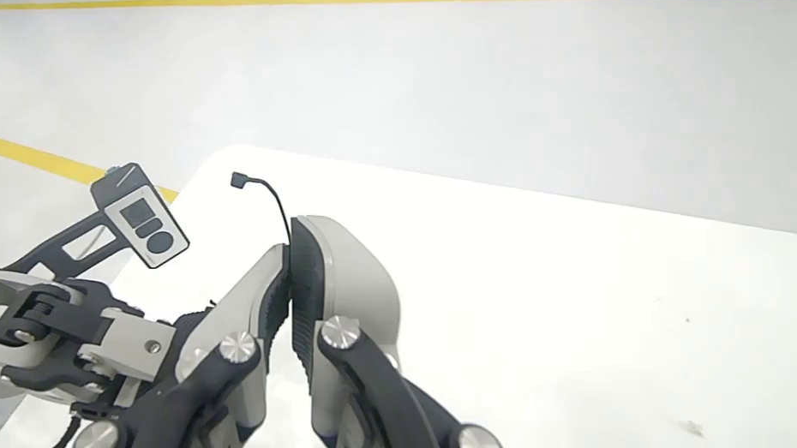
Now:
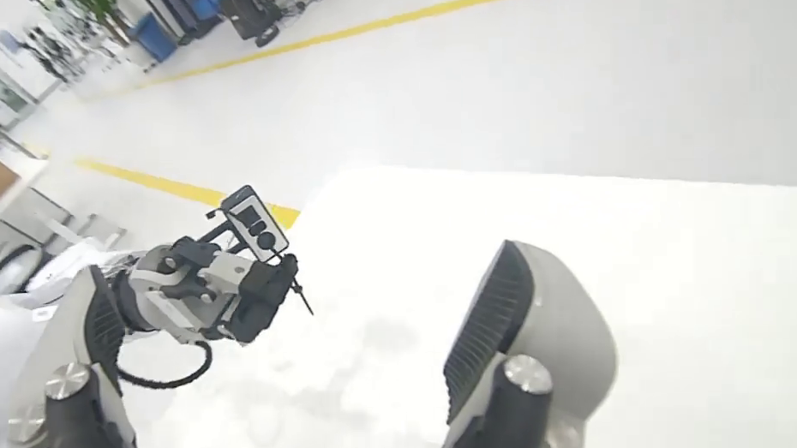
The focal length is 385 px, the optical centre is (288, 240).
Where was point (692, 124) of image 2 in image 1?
[499, 142]
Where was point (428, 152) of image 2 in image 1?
[299, 138]
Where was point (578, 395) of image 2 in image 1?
moved
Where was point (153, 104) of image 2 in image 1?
out of view
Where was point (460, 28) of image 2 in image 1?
[331, 23]
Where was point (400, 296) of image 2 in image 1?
hidden
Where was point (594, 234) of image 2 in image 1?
[472, 232]
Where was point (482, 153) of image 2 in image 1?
[347, 146]
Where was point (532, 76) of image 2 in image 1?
[389, 81]
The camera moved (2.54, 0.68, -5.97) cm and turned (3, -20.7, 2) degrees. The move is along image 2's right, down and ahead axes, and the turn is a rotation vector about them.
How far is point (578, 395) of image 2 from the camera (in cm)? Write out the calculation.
In image 1: it moved, so can't triangulate
Estimated depth ≈ 7.5 cm
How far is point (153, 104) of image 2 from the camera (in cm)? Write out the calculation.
In image 1: out of view, so can't triangulate
Estimated depth ≈ 426.4 cm
